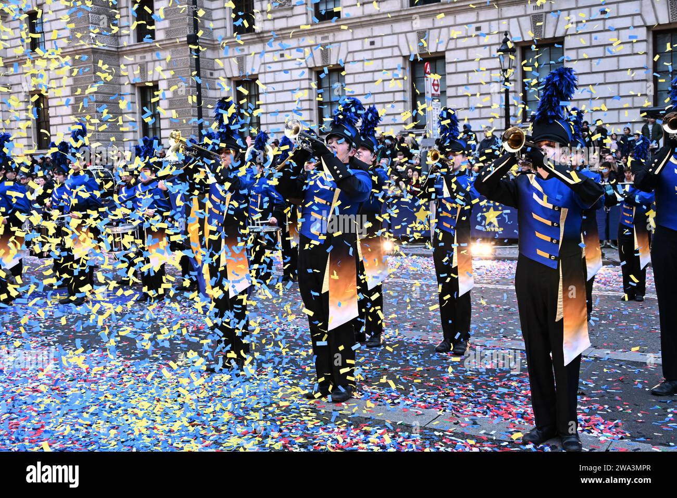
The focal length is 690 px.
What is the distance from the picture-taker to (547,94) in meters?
5.04

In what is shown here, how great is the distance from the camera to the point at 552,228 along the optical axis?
4926 mm

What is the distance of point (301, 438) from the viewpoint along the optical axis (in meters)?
5.10

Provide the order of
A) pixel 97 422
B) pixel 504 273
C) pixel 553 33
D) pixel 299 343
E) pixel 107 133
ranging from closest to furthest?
pixel 97 422
pixel 299 343
pixel 504 273
pixel 553 33
pixel 107 133

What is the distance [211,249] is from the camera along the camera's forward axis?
718cm

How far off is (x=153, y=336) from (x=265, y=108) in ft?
68.7

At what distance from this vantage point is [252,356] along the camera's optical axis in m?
7.46

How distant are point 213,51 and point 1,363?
2574 centimetres

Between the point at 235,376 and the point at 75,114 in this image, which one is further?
the point at 75,114

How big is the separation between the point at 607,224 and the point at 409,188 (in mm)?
7718

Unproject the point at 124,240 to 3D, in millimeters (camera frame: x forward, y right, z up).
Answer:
(12805, -3994, 150)

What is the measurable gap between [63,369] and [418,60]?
20147 millimetres

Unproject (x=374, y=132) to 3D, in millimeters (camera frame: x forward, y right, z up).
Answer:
(8430, 444, 1434)

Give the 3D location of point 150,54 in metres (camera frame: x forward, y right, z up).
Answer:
(32.53, -8.91, 9.21)

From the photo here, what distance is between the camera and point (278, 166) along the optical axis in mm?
6320

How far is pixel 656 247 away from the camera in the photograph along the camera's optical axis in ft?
20.1

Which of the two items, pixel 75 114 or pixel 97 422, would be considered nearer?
pixel 97 422

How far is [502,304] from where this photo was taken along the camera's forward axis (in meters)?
9.92

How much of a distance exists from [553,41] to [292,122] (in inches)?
727

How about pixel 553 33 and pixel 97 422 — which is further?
pixel 553 33

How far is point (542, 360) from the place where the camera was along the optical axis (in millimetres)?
5008

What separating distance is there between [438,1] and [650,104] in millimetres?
8350

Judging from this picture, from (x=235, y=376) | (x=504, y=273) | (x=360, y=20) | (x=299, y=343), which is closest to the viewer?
(x=235, y=376)
